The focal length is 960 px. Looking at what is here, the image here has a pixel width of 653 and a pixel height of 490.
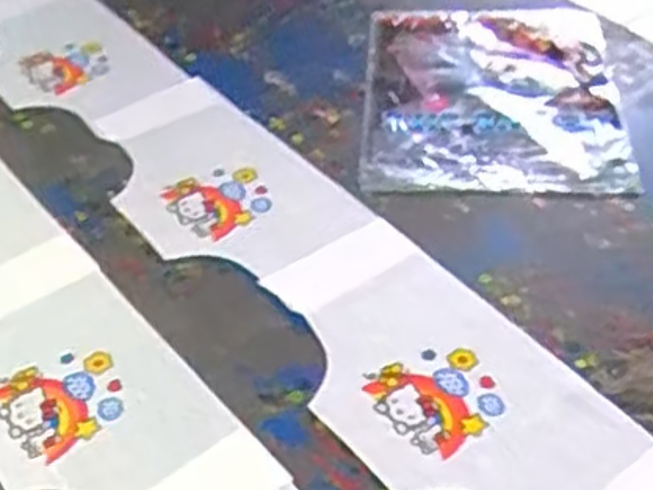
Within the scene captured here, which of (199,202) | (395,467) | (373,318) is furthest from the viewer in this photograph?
(199,202)

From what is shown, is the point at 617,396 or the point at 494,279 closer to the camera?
the point at 617,396

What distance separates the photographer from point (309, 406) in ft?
2.000

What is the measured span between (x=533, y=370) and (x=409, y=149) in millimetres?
247

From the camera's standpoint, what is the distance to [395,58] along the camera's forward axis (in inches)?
35.01

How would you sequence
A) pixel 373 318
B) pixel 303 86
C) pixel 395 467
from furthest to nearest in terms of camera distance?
1. pixel 303 86
2. pixel 373 318
3. pixel 395 467

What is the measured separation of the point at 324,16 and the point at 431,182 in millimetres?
277

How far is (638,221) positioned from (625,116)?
0.439ft

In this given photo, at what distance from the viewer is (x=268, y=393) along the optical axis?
616 millimetres

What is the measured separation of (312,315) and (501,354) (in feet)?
0.445

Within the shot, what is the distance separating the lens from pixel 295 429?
23.56 inches

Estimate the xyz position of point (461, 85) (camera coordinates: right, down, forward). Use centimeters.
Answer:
(12.2, -14.4, 87.1)

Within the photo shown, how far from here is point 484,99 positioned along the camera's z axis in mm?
855

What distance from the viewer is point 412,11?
0.940 meters

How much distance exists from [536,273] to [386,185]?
14.6 centimetres

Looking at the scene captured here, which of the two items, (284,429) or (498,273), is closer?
(284,429)

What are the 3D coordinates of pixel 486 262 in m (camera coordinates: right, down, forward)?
(0.117, 0.013, 0.698)

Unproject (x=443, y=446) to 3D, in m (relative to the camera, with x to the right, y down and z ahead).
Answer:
(0.072, 0.124, 0.583)

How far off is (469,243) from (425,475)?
0.206 metres

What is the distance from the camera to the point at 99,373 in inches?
25.15

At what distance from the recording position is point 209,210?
0.750m

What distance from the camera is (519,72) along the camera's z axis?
885mm

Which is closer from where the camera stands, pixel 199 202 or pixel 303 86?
pixel 199 202
